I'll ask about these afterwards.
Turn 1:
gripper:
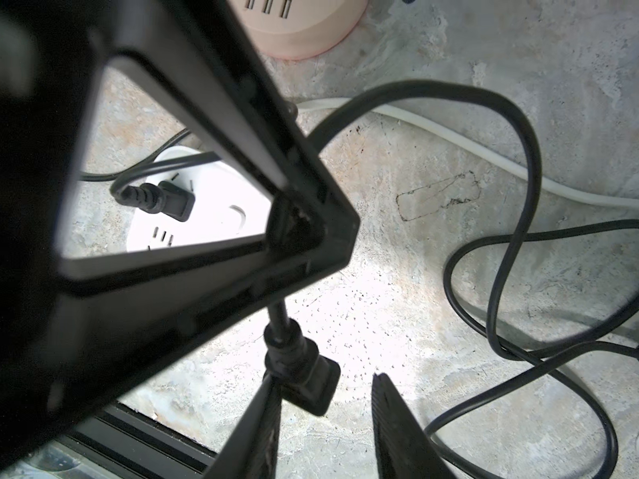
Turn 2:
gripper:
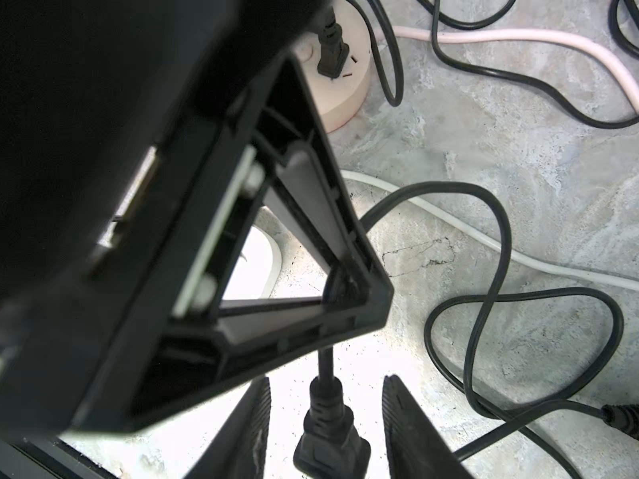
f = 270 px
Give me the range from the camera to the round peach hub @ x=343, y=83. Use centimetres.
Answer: 20.9 cm
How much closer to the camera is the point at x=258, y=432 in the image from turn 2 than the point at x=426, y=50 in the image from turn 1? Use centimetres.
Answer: 9.9 cm
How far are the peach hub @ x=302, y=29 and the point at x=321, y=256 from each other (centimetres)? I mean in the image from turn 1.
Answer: 16.1 cm
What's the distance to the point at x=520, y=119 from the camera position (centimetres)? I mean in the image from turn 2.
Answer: 21.9 cm
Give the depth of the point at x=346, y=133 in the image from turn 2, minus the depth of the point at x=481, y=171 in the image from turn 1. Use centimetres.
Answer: 5.3 cm
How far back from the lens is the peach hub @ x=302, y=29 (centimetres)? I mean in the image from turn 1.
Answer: 16.6 cm
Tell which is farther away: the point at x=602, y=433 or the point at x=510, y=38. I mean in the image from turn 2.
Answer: the point at x=510, y=38
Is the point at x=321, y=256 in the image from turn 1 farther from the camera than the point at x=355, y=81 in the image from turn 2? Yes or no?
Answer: no
